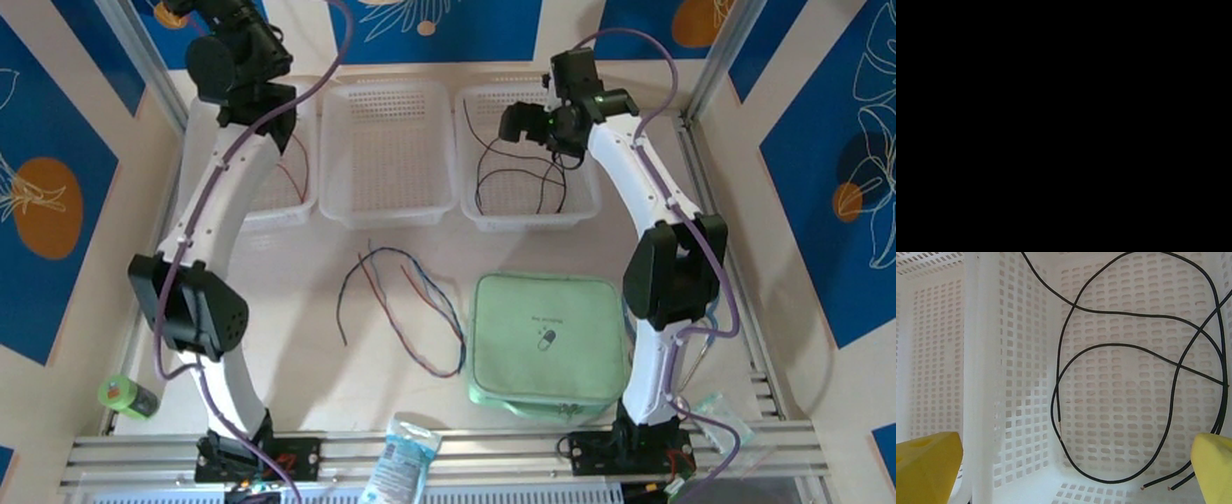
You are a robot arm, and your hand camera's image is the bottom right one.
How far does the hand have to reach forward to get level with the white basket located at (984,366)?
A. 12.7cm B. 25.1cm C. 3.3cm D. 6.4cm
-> A
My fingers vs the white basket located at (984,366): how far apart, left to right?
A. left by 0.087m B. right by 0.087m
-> A
